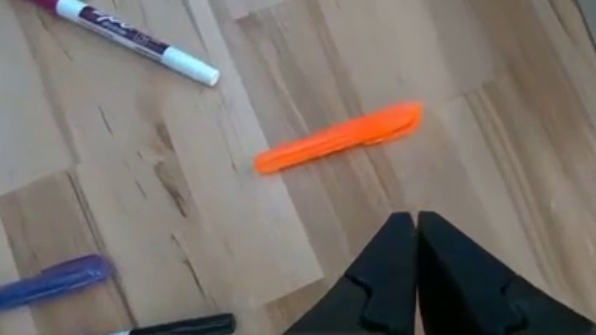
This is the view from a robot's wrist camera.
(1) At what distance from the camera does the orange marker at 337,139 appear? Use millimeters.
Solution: about 249 mm
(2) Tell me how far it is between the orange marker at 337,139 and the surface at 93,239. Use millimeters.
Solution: about 127 mm
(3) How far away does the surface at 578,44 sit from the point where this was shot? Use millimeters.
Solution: about 254 mm
